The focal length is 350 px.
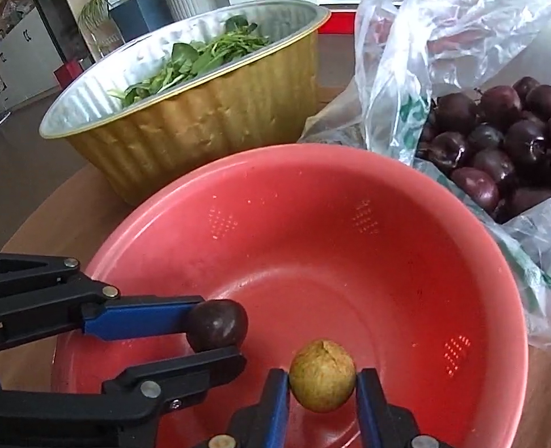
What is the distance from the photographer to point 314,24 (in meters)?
0.202

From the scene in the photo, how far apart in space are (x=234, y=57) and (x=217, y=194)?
0.532 ft

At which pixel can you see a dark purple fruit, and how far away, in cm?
(218,324), 13.9 cm

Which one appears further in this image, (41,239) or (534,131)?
(41,239)

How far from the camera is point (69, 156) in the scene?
1.674 metres

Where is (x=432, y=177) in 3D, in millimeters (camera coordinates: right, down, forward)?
(74, -25, 154)

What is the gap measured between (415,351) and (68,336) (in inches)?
6.43

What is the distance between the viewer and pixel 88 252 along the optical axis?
262 mm

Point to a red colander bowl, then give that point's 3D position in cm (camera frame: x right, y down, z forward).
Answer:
[297,216], at (1.2, -0.4, 18.6)

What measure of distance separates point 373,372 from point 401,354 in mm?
49

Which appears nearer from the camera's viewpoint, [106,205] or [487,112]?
[487,112]

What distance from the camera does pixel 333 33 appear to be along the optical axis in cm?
170.1

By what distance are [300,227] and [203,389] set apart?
10.1cm

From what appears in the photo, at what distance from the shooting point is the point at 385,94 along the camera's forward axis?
167 millimetres

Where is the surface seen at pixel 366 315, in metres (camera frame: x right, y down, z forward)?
(0.045, 0.045, 0.163)

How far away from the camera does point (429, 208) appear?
0.134m

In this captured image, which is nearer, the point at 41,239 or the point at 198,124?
the point at 198,124

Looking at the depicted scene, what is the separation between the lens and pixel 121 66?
32.8 cm

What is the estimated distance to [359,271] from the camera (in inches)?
6.84

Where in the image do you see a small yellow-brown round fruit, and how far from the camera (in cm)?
[323, 376], 10.6 cm
